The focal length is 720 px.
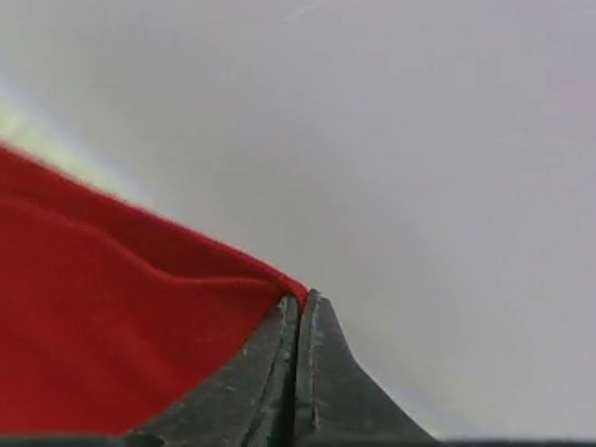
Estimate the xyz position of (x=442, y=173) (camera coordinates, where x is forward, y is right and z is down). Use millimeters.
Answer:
(199, 41, -14)

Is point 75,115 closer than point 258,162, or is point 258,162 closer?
point 258,162

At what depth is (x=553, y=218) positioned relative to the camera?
0.634 feet

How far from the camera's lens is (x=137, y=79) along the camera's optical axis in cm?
22.7

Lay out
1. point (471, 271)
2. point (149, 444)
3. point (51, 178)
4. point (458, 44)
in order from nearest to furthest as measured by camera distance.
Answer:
point (149, 444)
point (458, 44)
point (471, 271)
point (51, 178)

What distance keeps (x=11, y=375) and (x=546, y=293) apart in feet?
0.57

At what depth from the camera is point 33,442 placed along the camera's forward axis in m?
0.03

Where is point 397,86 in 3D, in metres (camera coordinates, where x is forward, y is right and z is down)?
(0.181, 0.025, -0.035)

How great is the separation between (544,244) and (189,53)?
11.6cm

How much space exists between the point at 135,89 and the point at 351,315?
120 millimetres

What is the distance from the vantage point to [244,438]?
0.253ft

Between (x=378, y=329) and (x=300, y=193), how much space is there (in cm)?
7.7

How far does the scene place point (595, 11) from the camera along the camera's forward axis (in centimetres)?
14.2

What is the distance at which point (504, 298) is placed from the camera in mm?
232

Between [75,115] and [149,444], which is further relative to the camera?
[75,115]

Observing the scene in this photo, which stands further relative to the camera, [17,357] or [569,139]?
[17,357]

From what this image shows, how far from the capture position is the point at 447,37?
16.3cm

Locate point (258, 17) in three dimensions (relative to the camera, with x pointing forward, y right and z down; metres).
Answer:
(0.184, -0.010, -0.053)

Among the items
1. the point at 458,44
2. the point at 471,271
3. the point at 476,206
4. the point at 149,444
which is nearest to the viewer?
the point at 149,444

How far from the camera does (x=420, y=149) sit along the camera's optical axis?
7.70 inches

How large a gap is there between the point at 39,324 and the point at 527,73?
17.5 cm

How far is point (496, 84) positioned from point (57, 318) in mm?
163

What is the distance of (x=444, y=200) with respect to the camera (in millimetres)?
207
